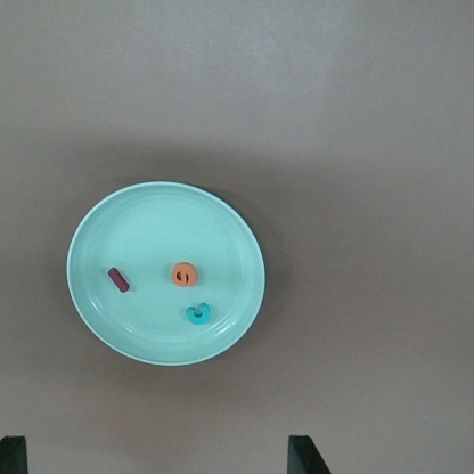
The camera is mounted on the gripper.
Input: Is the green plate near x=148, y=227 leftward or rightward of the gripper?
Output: Left.
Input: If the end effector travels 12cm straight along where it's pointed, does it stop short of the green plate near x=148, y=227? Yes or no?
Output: Yes.
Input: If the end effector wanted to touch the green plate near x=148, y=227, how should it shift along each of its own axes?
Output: Left by 2.8cm / up by 8.8cm / forward by 28.6cm.
